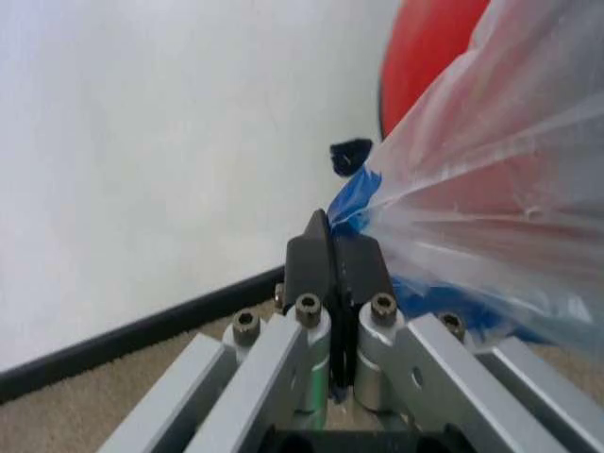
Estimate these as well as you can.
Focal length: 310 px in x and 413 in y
**Question:** Camera distance of the spot at (230, 278)?
[A] 50.7 cm [B] 25.6 cm
**Answer:** [A]

**Question:** The spot at (124, 219) — depth?
[A] 40.5 cm [B] 20.7 cm
**Answer:** [A]

**Question:** Using depth, how far is the spot at (246, 206) from the spot at (264, 298)?
[A] 32.1 cm [B] 15.0 cm [C] 68.8 cm [D] 7.0 cm
**Answer:** [B]

**Question:** Quick one: depth of the spot at (374, 104)?
[A] 68.3 cm [B] 42.1 cm
**Answer:** [B]

**Question:** Estimate how far the spot at (124, 219) lies from the spot at (188, 126) in the physical scene.
[A] 8.6 cm [B] 5.5 cm [C] 13.3 cm
**Answer:** [C]

**Question:** What depth does the camera see the spot at (126, 29) at?
[A] 30.6 cm [B] 110.8 cm [C] 58.2 cm [D] 210.9 cm
**Answer:** [A]

